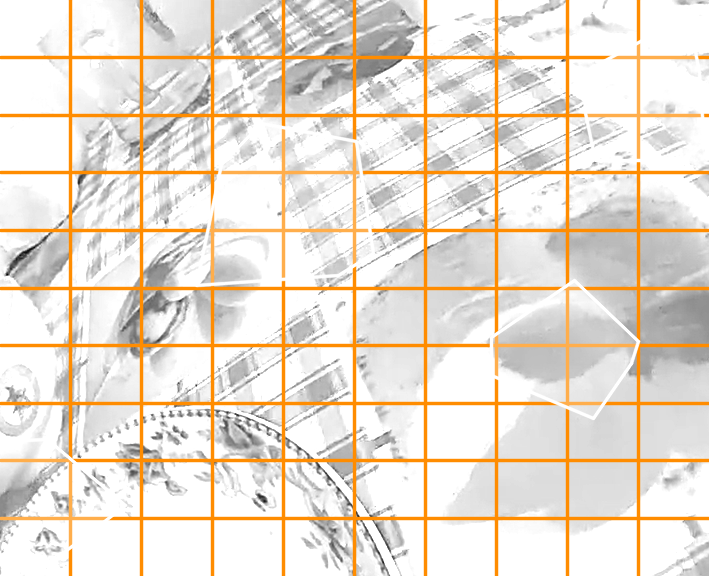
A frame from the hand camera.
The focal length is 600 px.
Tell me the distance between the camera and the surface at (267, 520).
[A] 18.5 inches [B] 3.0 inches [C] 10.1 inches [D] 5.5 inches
D
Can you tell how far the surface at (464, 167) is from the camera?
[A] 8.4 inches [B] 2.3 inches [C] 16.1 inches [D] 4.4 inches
A
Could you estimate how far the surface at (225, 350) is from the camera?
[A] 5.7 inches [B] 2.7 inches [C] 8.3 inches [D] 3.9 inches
C
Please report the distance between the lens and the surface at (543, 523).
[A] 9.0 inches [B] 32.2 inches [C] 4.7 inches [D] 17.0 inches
C
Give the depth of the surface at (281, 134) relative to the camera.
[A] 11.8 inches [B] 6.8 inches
A
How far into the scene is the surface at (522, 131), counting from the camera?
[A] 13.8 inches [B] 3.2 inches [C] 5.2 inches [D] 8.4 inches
D
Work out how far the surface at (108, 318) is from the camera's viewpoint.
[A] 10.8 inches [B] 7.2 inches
A
